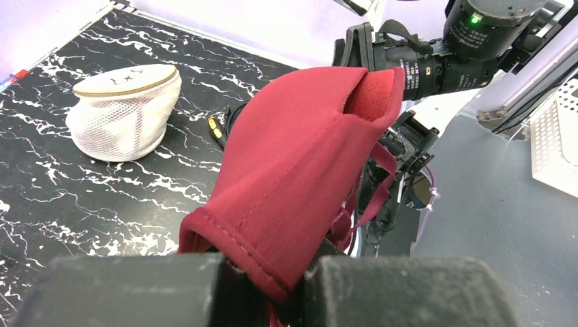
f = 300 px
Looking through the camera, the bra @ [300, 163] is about 81 mm away.
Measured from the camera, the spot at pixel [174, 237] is 463 mm away.
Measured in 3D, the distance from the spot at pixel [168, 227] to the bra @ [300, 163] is 445 mm.
